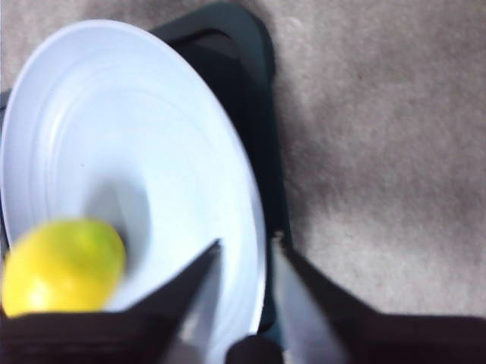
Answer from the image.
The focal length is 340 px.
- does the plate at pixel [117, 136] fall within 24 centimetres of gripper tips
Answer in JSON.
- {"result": true}
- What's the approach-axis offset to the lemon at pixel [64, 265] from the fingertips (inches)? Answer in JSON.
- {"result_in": 1.7}
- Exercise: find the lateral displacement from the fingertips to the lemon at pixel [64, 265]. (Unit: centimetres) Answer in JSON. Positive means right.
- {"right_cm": -9.5}
